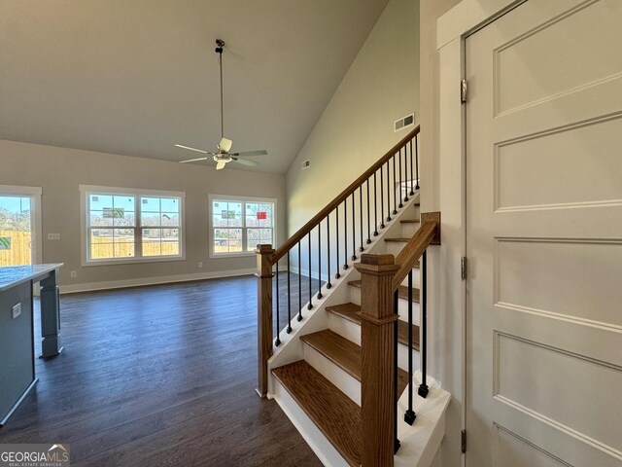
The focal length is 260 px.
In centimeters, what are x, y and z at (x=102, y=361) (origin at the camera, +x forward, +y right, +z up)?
(246, -196, -120)

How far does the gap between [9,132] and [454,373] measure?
726 cm

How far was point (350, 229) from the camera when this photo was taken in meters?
5.11

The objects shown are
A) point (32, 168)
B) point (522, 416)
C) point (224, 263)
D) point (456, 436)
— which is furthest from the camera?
point (224, 263)

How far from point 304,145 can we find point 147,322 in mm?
5049

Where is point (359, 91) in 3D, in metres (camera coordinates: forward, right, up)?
(4.92, 0.91, 2.67)

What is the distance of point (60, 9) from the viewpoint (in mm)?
3225

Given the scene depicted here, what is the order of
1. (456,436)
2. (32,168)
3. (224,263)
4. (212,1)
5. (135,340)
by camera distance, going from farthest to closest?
(224,263), (32,168), (212,1), (135,340), (456,436)

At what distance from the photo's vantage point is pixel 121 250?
574 centimetres

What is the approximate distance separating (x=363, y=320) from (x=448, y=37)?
4.43ft

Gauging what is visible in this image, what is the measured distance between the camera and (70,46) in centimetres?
359

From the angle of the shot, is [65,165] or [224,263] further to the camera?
[224,263]

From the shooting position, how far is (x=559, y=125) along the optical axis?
3.08 feet

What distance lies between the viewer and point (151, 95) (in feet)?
14.8

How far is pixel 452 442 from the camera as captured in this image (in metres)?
1.24

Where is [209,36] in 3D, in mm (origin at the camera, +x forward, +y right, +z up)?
(3861, -1505, 2917)

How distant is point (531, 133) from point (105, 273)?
6.99 m

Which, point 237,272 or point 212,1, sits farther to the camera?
point 237,272

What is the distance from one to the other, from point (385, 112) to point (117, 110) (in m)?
4.71

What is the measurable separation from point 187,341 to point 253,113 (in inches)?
173

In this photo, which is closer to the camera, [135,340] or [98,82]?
[135,340]

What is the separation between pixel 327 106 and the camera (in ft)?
18.9

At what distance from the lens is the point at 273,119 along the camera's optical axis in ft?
18.4
